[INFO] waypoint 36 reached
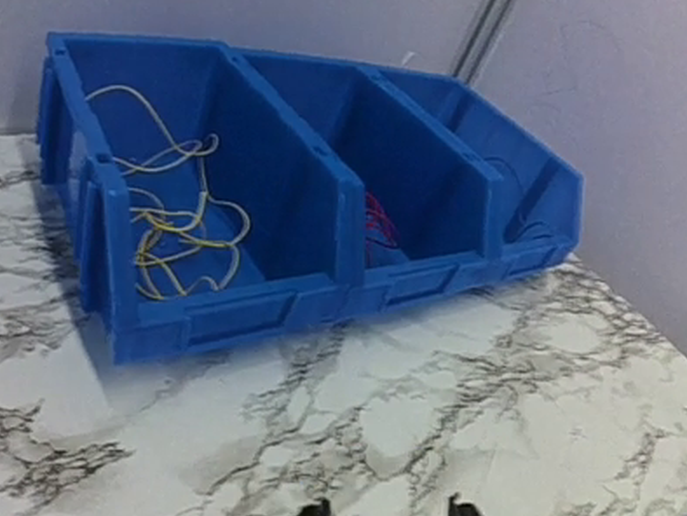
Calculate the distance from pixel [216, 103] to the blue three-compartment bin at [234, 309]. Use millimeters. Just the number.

209

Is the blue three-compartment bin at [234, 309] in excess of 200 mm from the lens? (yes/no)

yes

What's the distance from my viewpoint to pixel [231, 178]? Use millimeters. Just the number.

453

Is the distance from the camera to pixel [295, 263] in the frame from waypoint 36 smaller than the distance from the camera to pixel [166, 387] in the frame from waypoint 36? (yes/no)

no

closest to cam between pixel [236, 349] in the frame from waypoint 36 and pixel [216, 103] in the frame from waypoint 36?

pixel [236, 349] in the frame from waypoint 36

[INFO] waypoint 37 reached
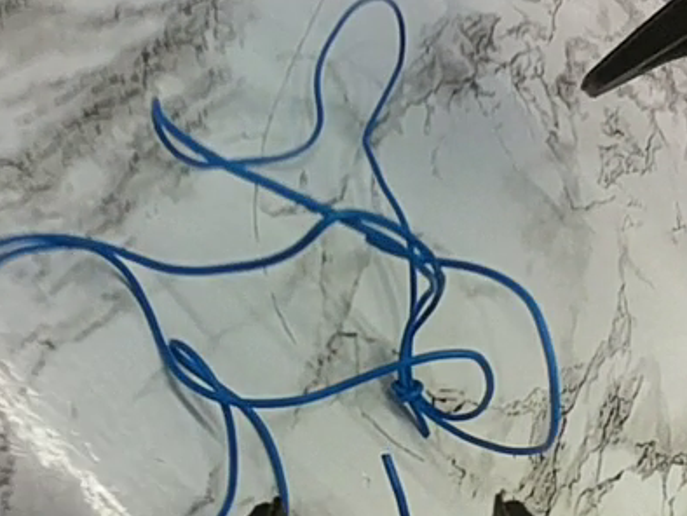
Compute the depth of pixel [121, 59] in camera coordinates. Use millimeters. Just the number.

162

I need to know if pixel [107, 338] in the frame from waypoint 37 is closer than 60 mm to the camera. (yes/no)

no

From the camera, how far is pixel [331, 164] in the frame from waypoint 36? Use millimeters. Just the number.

363

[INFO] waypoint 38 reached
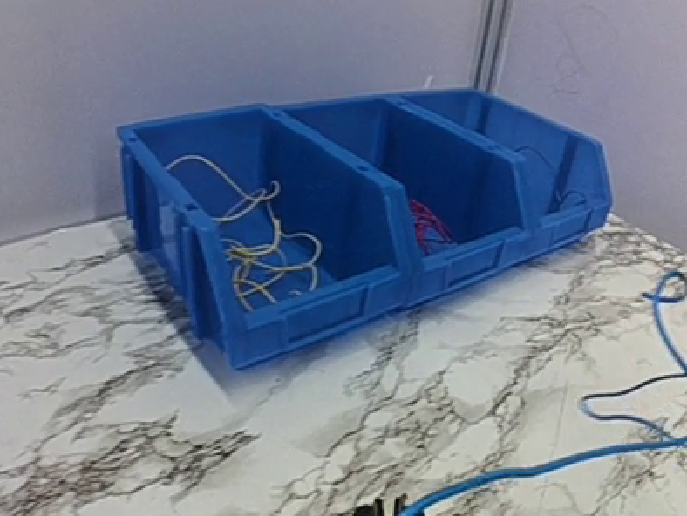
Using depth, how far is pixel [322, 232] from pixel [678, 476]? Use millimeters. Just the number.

351

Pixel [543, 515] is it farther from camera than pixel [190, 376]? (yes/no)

no

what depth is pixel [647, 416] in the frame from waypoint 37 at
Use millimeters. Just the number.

206

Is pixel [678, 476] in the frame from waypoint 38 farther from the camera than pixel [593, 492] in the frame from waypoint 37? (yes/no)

yes

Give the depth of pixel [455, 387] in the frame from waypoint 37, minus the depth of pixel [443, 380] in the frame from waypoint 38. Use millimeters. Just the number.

-256

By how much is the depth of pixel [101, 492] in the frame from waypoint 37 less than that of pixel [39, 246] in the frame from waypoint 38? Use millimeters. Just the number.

403

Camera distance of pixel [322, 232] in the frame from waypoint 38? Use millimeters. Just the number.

515

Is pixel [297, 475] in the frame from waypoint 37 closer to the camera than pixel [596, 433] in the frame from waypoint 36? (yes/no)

yes

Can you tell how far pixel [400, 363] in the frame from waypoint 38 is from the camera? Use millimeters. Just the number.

440

